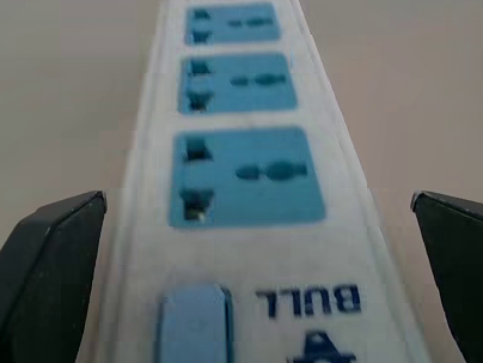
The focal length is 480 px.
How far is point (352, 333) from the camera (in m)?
0.076
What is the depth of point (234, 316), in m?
0.079
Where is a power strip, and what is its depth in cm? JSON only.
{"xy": [255, 325], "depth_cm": 7.8}
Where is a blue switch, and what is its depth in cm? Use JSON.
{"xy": [194, 339], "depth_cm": 7.5}
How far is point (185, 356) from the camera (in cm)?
7.3
